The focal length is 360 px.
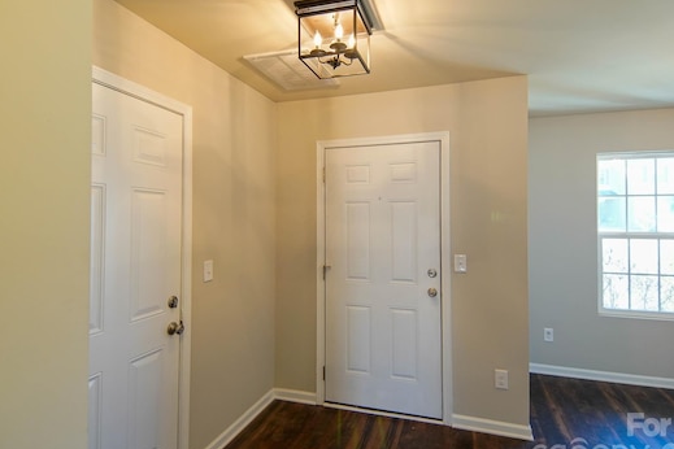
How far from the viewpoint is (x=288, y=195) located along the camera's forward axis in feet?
9.30

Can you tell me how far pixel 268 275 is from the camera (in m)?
2.77

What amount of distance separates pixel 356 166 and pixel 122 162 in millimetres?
1557

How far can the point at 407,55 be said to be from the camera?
2.02m

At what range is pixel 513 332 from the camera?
7.75 ft

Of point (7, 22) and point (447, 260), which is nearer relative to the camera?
point (7, 22)

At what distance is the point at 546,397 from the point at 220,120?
3.25 meters

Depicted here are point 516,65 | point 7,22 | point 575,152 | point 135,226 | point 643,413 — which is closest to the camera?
point 7,22

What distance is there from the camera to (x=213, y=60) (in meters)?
2.09

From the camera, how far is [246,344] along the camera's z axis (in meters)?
2.51

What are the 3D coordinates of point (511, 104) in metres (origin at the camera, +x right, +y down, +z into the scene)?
(1.18, -0.81, 2.34)

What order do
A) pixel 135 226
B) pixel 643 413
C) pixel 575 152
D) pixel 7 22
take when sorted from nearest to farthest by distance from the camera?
pixel 7 22
pixel 135 226
pixel 643 413
pixel 575 152

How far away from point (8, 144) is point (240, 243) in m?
1.90

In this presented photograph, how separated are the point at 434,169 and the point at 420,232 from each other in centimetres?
47

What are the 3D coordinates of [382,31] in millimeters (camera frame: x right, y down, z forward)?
(233, -980, 1763)

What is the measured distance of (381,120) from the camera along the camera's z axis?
261 cm

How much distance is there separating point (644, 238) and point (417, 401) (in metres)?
2.51

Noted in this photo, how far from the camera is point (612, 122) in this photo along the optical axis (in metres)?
3.08

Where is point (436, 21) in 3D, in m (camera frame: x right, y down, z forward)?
(0.48, -0.98, 1.67)

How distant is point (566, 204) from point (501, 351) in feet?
5.49

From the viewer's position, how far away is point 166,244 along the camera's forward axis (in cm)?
186

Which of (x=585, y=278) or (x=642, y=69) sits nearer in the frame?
(x=642, y=69)
